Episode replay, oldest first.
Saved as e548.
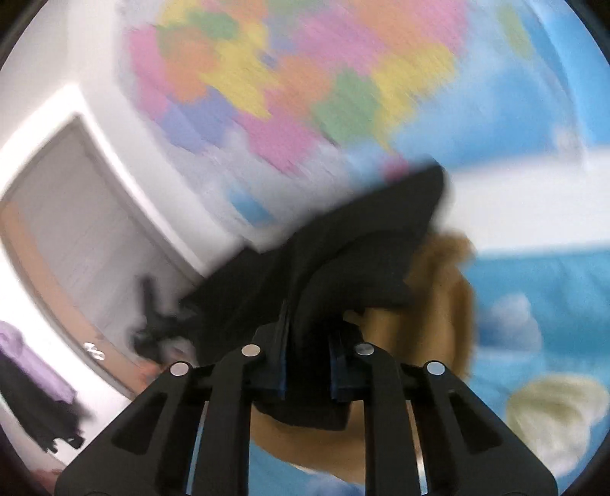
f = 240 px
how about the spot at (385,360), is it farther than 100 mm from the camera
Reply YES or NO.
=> NO
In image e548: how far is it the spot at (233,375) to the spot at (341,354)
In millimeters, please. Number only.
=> 39
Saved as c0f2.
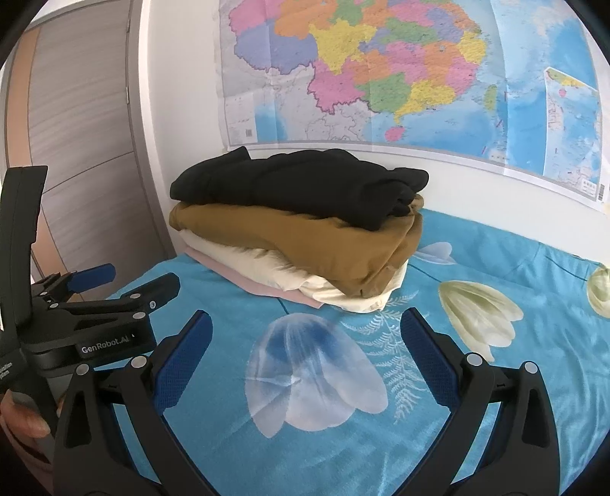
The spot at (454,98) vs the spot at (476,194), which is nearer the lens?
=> spot at (454,98)
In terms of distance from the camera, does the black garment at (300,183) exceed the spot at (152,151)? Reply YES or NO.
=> NO
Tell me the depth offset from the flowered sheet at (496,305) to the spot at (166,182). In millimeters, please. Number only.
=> 979
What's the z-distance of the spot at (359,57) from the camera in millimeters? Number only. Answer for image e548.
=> 173
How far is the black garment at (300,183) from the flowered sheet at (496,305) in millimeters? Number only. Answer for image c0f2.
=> 272
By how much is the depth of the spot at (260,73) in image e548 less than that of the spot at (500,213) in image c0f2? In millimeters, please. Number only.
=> 63
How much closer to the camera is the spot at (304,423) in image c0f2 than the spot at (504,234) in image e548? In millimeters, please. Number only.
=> 79
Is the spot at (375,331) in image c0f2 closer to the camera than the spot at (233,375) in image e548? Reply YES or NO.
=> NO
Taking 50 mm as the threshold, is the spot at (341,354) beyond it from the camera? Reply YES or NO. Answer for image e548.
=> YES
